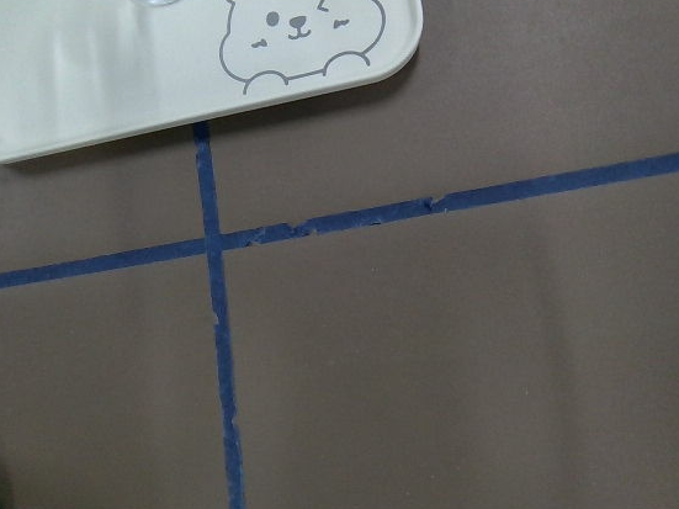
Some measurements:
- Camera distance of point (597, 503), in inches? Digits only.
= 11.2
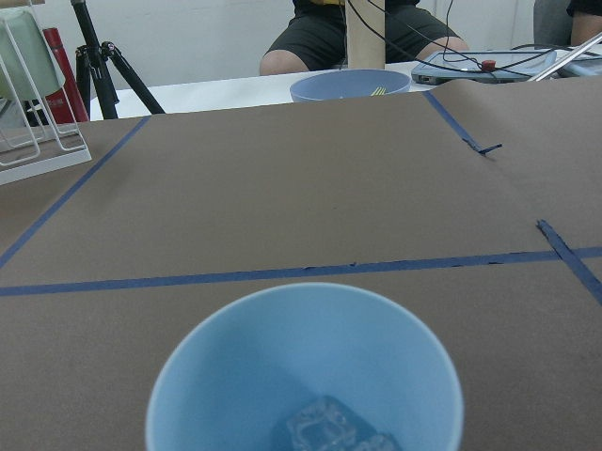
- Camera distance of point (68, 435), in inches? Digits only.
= 7.9
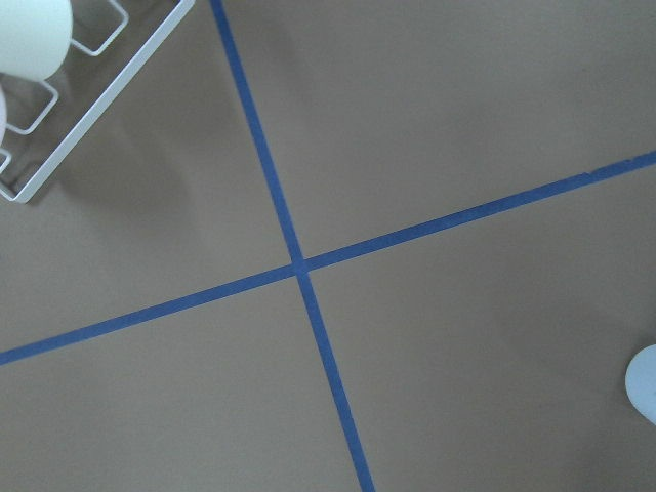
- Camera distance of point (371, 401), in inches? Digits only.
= 14.5
